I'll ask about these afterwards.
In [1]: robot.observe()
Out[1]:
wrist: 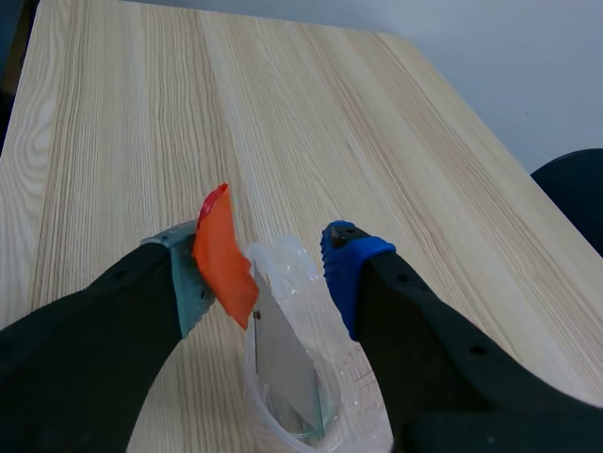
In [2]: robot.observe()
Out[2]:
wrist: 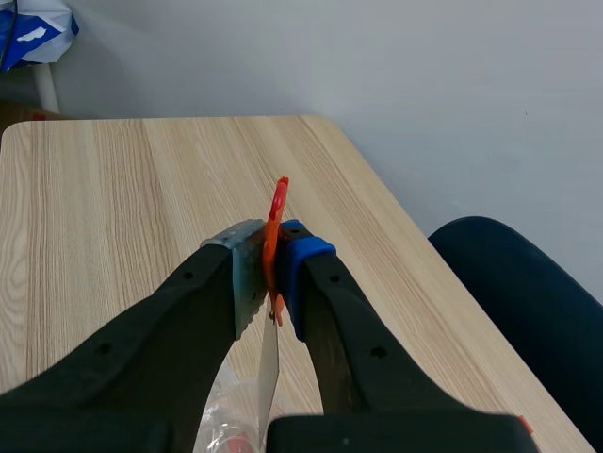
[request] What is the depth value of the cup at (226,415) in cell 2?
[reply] 36.7 centimetres.
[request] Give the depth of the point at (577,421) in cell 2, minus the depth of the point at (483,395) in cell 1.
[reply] 42.5 centimetres.
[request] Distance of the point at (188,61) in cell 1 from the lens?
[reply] 47.5 centimetres.
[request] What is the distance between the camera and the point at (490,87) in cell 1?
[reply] 70.7 centimetres.
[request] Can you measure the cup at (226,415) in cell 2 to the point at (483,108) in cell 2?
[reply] 72.2 centimetres.
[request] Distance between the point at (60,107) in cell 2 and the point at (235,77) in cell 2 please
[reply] 48.0 centimetres.
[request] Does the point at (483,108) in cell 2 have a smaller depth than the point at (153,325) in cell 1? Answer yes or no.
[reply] No.
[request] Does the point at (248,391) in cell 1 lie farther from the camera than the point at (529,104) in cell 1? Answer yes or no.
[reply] No.
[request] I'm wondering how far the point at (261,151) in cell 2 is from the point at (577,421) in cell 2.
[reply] 62.3 centimetres.
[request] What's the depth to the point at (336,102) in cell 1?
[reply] 49.8 centimetres.
